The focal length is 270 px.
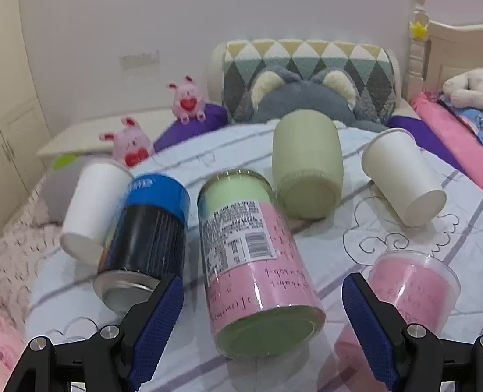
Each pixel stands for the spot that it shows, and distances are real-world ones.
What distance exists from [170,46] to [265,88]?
0.603 m

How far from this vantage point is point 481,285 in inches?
6.21

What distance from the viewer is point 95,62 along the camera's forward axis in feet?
4.008

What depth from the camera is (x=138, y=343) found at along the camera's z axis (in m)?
0.068

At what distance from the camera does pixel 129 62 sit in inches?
47.46

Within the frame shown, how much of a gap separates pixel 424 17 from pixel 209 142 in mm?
1051

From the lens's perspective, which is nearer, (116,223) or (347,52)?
(116,223)

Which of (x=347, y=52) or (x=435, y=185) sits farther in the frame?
(x=347, y=52)

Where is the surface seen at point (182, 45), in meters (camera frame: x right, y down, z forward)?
(-0.288, -0.706, 1.109)

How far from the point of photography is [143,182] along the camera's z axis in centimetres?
22.3

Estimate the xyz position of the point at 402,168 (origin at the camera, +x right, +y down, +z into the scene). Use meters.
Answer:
(0.152, -0.027, 0.224)

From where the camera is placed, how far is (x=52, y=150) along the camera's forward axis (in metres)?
1.200

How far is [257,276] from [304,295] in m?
0.028

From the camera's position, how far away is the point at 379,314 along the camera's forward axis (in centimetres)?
7.6

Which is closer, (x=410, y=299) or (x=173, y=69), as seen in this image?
(x=410, y=299)

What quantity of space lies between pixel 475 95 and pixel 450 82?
0.448ft

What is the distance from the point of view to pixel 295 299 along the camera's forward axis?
130mm
